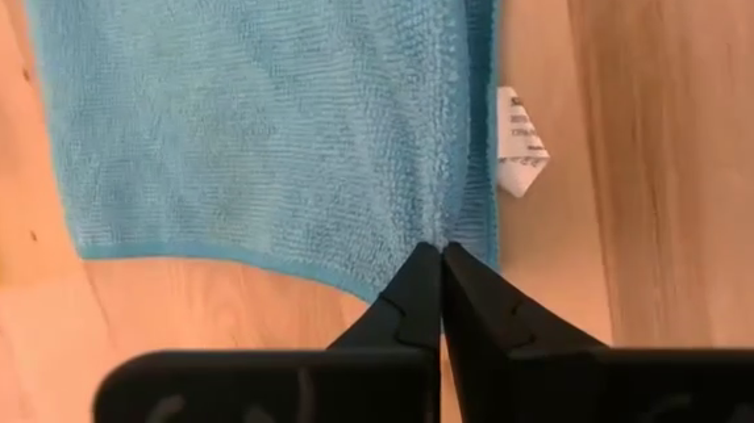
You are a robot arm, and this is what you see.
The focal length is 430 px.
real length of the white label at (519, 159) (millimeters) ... 27
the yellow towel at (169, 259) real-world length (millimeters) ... Yellow towel not visible
